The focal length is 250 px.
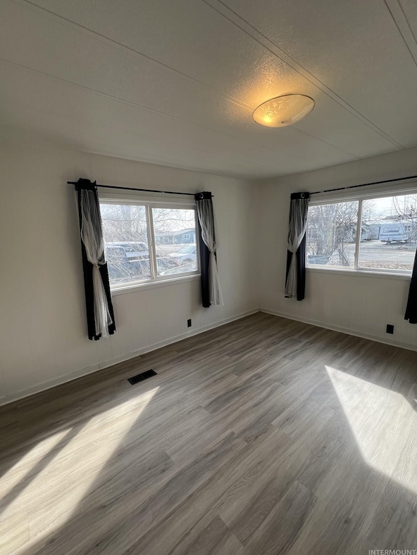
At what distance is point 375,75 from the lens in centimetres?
153

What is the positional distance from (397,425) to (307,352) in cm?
127

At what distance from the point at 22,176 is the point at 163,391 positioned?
251 centimetres

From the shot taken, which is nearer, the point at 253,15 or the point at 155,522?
the point at 253,15

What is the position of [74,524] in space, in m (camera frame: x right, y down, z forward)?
(-0.75, 1.39, 1.35)

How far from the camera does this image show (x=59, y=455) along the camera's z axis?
1803mm

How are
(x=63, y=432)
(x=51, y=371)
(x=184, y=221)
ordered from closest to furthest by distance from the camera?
(x=63, y=432) < (x=51, y=371) < (x=184, y=221)

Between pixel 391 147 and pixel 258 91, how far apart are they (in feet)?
7.27

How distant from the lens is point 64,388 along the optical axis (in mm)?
2612

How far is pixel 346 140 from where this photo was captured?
2.60 meters

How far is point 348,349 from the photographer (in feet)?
10.8

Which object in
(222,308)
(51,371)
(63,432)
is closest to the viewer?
(63,432)

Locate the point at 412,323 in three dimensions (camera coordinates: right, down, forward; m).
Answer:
(2.54, 0.58, 3.11)

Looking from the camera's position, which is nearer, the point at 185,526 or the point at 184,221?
the point at 185,526

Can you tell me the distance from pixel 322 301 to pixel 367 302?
63 cm

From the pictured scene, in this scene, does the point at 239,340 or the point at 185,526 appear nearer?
the point at 185,526

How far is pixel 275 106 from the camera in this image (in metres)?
1.67

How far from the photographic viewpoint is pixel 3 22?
1.04 m

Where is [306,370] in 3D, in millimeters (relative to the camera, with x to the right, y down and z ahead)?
(1105, 1058, 2808)

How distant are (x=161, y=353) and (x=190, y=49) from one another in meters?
3.07

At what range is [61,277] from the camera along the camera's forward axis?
2630 millimetres

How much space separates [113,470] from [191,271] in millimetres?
2610

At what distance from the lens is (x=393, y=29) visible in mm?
1200
